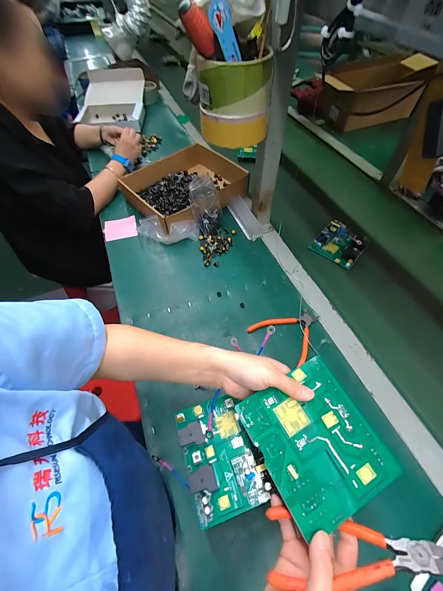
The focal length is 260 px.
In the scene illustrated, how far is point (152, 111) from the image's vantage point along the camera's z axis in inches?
42.10

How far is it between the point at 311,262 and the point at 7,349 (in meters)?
0.61

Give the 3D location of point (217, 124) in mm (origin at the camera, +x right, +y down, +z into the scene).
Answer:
(-8, -295, 447)

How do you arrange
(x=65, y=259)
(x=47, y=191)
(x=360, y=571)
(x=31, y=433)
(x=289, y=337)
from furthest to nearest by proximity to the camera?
(x=65, y=259), (x=47, y=191), (x=289, y=337), (x=360, y=571), (x=31, y=433)

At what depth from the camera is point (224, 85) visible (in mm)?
411

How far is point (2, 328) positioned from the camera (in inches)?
8.33

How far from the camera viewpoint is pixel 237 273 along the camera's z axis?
61.3 centimetres

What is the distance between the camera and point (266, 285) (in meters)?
0.59

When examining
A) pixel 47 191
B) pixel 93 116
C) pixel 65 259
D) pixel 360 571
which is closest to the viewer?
pixel 360 571

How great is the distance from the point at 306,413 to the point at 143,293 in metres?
0.44

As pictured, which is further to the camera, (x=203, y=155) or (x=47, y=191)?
(x=203, y=155)

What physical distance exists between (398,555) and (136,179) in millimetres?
871

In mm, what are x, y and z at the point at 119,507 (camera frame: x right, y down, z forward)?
(-73, 150, 183)

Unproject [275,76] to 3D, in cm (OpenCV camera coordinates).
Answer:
(8.7, -35.2, 41.6)

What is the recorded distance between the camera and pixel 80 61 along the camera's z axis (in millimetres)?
1278

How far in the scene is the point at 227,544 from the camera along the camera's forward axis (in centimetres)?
36.2

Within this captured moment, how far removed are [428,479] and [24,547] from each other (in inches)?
20.04

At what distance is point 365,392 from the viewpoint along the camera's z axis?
1.507ft

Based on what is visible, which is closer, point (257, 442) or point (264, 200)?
point (257, 442)

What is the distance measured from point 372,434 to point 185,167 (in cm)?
81.5

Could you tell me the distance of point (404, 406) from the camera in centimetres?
44.8

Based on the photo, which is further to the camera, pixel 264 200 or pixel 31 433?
pixel 264 200

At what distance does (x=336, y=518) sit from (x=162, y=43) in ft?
6.19
